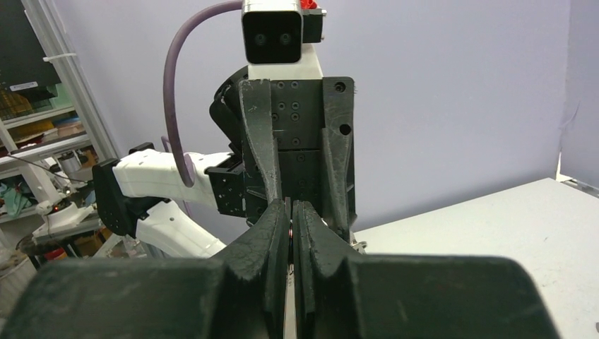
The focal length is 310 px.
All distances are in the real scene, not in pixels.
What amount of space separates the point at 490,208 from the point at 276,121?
2.326ft

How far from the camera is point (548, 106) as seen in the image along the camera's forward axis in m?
0.730

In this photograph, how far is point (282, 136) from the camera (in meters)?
0.217

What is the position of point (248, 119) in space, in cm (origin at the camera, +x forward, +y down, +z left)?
(19.9, -3.3, 3.1)

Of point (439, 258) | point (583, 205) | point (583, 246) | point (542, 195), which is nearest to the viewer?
point (439, 258)

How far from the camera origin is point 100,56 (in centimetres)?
57.8

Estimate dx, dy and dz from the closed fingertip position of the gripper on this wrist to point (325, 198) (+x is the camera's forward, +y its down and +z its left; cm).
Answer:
(3.5, -0.1, -2.0)

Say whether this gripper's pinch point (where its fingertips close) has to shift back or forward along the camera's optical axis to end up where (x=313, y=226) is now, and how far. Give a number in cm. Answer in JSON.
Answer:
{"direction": "back", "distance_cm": 4.4}

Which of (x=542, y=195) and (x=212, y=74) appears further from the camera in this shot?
(x=542, y=195)

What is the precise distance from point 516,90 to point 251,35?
2.413 feet

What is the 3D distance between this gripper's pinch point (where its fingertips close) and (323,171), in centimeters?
5.1

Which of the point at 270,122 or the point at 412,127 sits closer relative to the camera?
the point at 270,122

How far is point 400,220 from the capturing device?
76.7 cm

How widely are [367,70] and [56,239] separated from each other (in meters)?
1.313

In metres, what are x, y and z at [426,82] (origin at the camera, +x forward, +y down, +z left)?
(0.671, -0.189, -0.283)

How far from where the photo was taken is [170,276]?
1.26 inches

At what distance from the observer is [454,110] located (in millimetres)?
703

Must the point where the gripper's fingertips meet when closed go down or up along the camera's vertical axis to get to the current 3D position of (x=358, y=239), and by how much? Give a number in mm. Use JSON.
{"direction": "down", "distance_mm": 150}

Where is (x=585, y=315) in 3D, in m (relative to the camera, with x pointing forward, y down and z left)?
(0.445, 0.214, -0.422)

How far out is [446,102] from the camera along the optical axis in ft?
2.274

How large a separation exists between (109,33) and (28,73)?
28.2cm

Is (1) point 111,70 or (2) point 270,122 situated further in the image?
(1) point 111,70

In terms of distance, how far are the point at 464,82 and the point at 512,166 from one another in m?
0.274

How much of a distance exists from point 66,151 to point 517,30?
110.2 cm

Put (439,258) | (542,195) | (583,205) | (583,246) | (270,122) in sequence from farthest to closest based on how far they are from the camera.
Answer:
(542,195)
(583,205)
(583,246)
(270,122)
(439,258)

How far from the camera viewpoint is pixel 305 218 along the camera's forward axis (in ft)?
0.375

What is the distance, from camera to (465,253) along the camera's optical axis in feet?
2.003
